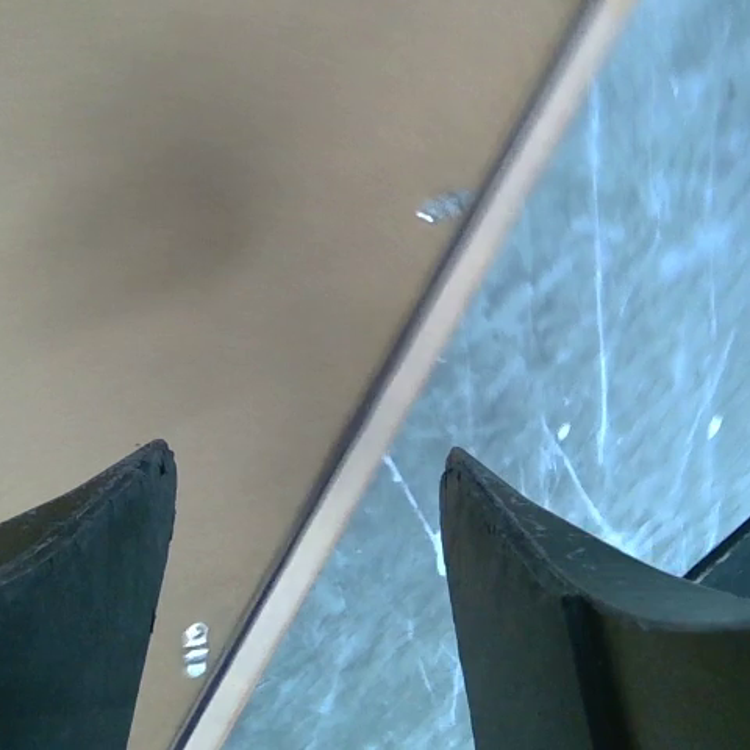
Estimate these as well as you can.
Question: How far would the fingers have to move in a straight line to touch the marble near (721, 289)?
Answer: 300 millimeters

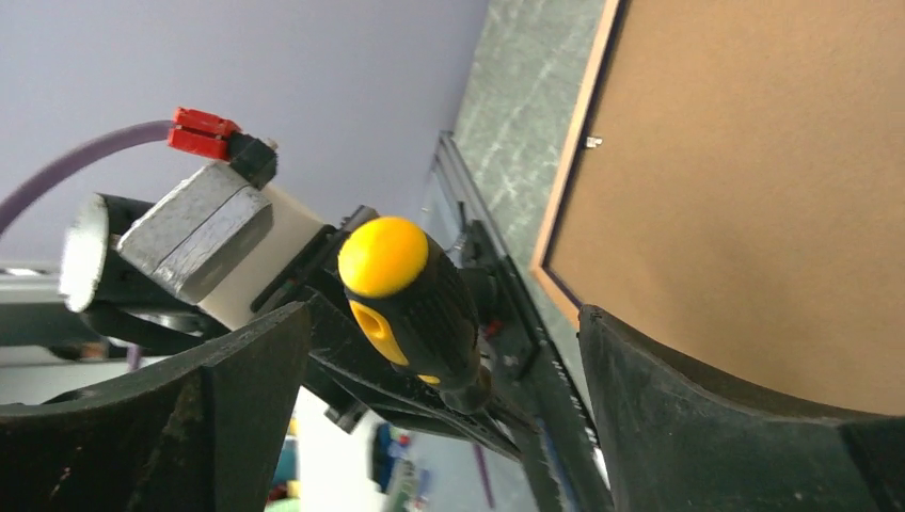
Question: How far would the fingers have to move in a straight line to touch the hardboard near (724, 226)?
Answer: 182 millimeters

